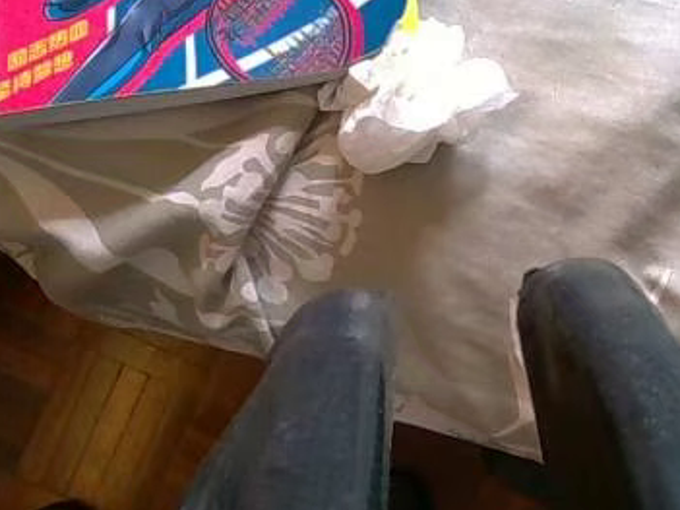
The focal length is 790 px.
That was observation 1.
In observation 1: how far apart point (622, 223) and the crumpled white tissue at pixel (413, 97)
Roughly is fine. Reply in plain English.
The actual distance between point (622, 223) and the crumpled white tissue at pixel (413, 97) is close to 66mm.
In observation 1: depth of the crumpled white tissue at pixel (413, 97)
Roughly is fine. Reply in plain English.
Looking through the camera, the crumpled white tissue at pixel (413, 97) is about 200mm away.
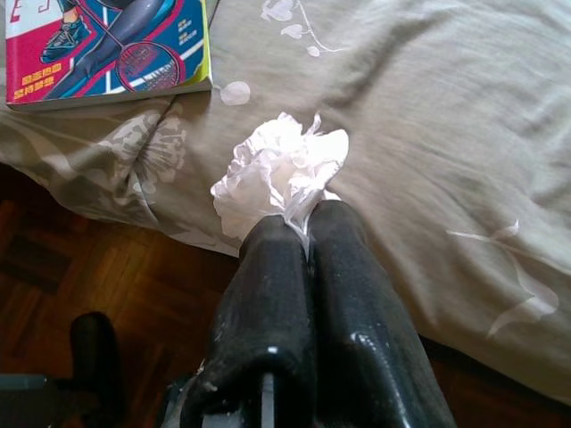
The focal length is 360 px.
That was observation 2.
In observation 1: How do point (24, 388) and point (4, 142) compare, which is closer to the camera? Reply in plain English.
Between point (24, 388) and point (4, 142), the one more in the foreground is point (4, 142).
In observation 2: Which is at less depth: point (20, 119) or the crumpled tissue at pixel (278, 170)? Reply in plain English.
Depth-wise, of point (20, 119) and the crumpled tissue at pixel (278, 170), the nearer is the crumpled tissue at pixel (278, 170).
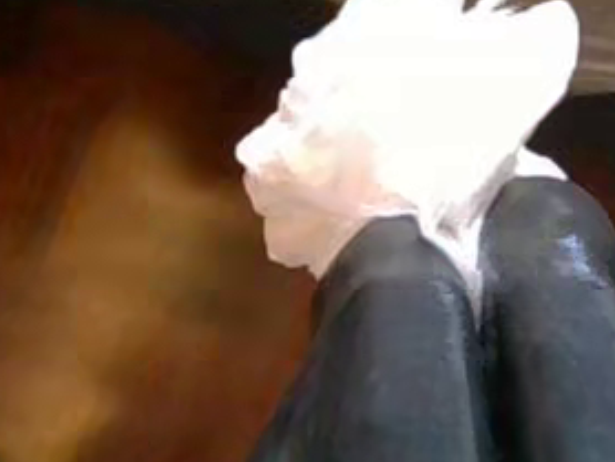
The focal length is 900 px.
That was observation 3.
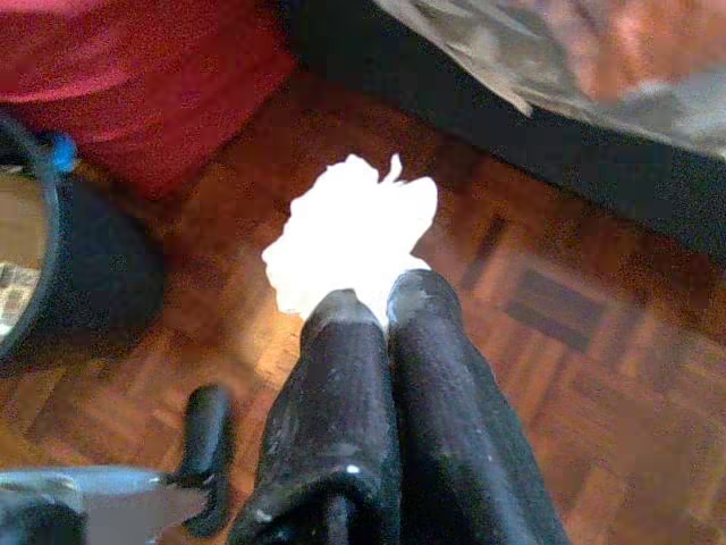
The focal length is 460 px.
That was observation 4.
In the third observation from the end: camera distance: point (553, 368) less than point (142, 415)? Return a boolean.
True
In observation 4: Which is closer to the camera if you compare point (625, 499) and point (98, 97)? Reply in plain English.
Comparing how far point (625, 499) and point (98, 97) are from the camera, the nearer is point (98, 97).
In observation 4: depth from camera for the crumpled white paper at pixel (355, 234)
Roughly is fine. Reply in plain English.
Along the camera's viewing axis, the crumpled white paper at pixel (355, 234) is 102mm out.
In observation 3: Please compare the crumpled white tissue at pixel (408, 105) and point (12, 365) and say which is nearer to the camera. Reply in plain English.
Between point (12, 365) and the crumpled white tissue at pixel (408, 105), the nearer to the camera turns out to be the crumpled white tissue at pixel (408, 105).
